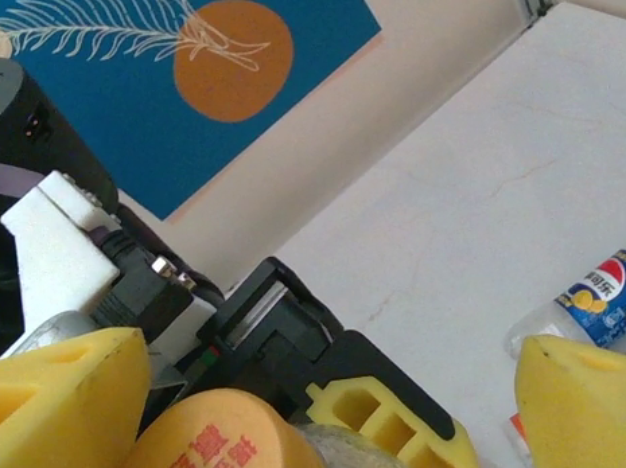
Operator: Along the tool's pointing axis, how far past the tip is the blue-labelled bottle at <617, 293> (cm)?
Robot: about 28.1 cm
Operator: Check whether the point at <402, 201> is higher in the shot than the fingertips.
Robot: yes
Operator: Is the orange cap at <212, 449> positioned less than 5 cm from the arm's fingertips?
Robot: yes
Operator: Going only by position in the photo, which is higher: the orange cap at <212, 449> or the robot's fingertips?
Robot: the robot's fingertips
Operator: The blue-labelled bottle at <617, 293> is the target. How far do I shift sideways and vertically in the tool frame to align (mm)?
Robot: 243 mm to the right and 223 mm down
